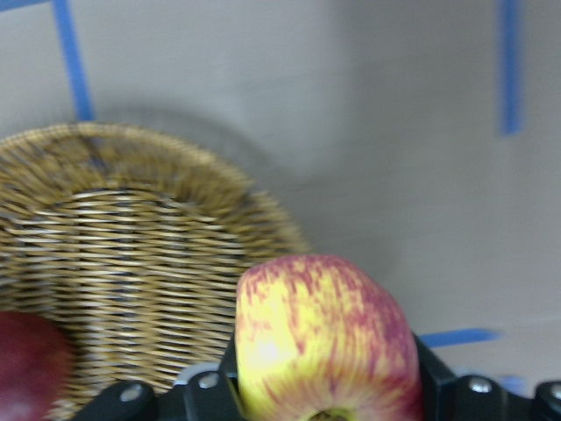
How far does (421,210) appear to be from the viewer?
25.2 cm

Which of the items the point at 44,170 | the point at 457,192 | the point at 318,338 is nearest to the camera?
the point at 318,338

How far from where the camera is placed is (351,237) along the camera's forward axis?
25.7 cm

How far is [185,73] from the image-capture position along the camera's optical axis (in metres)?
0.239

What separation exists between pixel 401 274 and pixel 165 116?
176 mm

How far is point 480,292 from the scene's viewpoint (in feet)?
0.862

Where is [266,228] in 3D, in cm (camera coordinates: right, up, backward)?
(-1.2, -1.0, -23.0)

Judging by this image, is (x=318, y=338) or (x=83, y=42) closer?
(x=318, y=338)

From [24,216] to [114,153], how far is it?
3.10 inches

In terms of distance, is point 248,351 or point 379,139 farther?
point 379,139

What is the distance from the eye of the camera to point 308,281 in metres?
0.122

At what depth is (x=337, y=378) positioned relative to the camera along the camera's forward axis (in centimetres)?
10.7

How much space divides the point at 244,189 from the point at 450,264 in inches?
5.53

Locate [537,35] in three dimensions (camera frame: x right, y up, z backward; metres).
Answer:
(0.142, 0.099, -0.230)

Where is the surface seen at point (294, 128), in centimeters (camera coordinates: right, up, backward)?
(0.4, 4.9, -24.5)

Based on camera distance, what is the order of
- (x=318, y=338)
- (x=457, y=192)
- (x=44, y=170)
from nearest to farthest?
1. (x=318, y=338)
2. (x=44, y=170)
3. (x=457, y=192)

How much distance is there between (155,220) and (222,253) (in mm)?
45

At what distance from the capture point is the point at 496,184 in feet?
0.812

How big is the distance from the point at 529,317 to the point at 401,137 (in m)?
0.146

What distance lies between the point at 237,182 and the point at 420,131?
0.114 metres

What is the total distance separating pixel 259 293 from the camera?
12.4 centimetres

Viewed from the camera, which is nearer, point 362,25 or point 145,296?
point 362,25

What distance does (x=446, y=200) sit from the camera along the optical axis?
0.250 m
